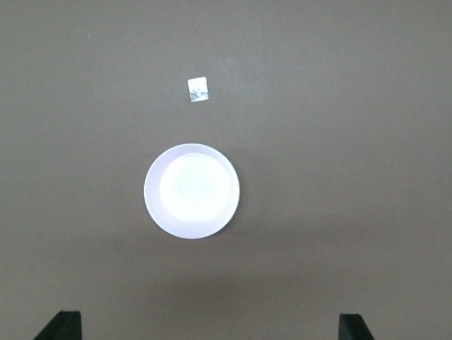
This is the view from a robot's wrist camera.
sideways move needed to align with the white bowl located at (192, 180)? left: 5.3 cm
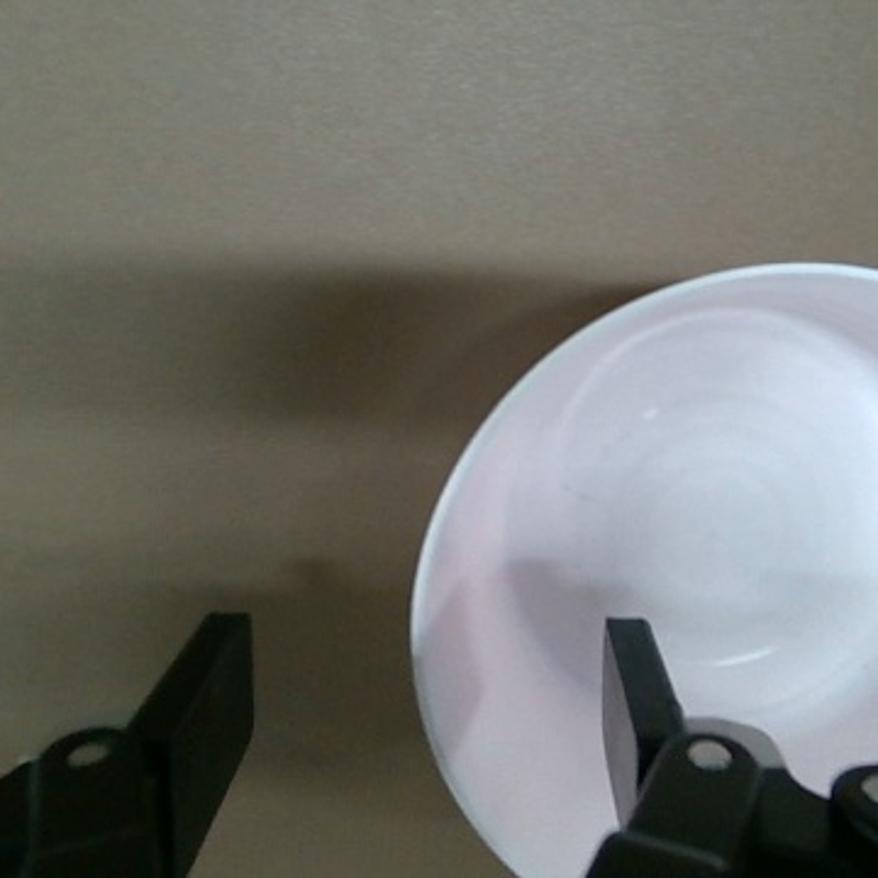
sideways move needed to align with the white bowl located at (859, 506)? right: 8.7 cm
